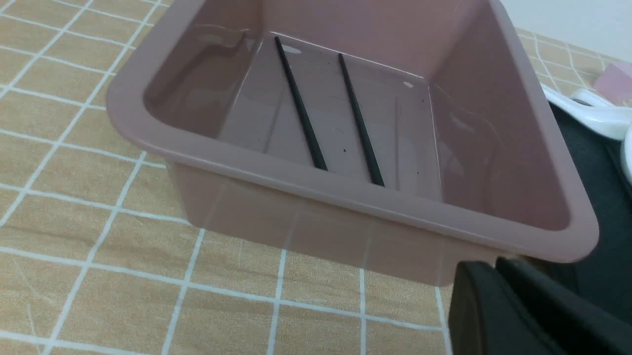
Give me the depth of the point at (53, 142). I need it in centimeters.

It's about 27.5 centimeters away.

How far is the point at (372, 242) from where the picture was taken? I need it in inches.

The depth is 9.3 inches.

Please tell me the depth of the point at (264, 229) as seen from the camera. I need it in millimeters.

It's about 245 millimeters away.

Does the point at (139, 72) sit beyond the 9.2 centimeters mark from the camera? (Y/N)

Y

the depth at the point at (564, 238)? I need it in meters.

Somewhere near 0.203 meters.

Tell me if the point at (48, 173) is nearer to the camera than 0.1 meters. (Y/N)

N

